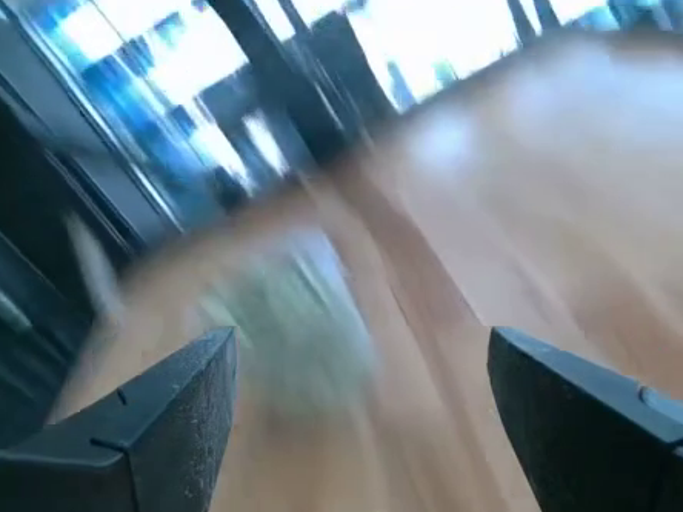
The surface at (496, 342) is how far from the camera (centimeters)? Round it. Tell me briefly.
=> Relative to the camera, the surface at (496, 342) sits at a depth of 11 cm.
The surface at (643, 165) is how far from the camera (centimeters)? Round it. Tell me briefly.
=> Relative to the camera, the surface at (643, 165) sits at a depth of 38 cm.
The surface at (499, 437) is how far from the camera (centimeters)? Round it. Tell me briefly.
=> Relative to the camera, the surface at (499, 437) sits at a depth of 25 cm.
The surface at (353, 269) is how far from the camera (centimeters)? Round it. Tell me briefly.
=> Relative to the camera, the surface at (353, 269) sits at a depth of 46 cm.
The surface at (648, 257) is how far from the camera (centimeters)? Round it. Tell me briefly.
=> Relative to the camera, the surface at (648, 257) sits at a depth of 30 cm.
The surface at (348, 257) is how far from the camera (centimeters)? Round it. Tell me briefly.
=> Relative to the camera, the surface at (348, 257) sits at a depth of 48 cm.
